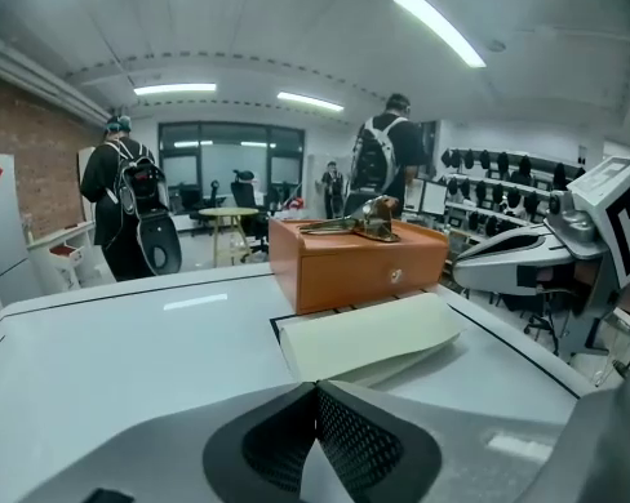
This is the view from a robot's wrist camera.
Tell me which of the point at (368,335) and pixel (425,310) is more distant from the lens. Format: JSON -> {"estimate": "pixel (425,310)"}
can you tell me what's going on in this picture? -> it's a wide-angle view from a gripper over a white table with an orange-brown box and a pale folded sheet on it, in a workspace where people wearing backpack-like gear stand in the background.
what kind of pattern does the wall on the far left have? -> it has a reddish-brown brick pattern.
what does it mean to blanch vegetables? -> boil them briefly, then cool them in ice water
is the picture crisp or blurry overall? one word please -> blurry
